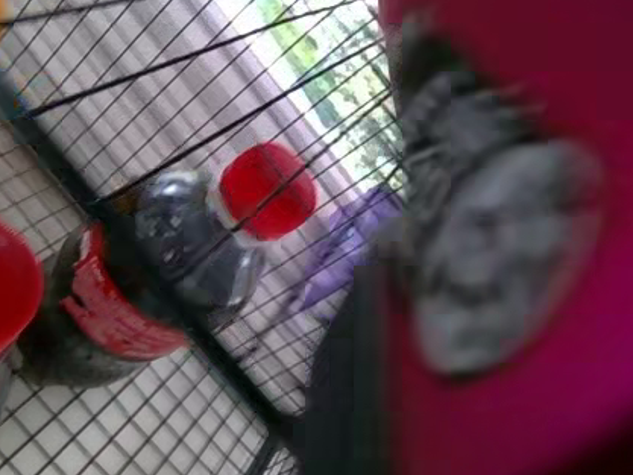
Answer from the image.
**Question:** Along the viewing direction, how far away is the bag at pixel x=626, y=56? [centimeters]
**Answer:** Its depth is about 4.4 centimeters.

**Question:** Along the viewing direction, how far away is the spot at x=374, y=266? [centimeters]
**Answer:** Its depth is about 8.2 centimeters.

**Question:** Along the viewing direction, how far away is the spot at x=447, y=196? [centimeters]
**Answer:** Its depth is about 7.1 centimeters.

**Question:** Along the viewing direction, how far away is the spot at x=491, y=217? [centimeters]
**Answer:** Its depth is about 6.4 centimeters.

**Question:** Along the viewing direction, how far away is the spot at x=601, y=119? [centimeters]
**Answer:** Its depth is about 4.4 centimeters.

**Question:** Along the viewing direction, how far away is the spot at x=434, y=231? [centimeters]
**Answer:** Its depth is about 7.3 centimeters.

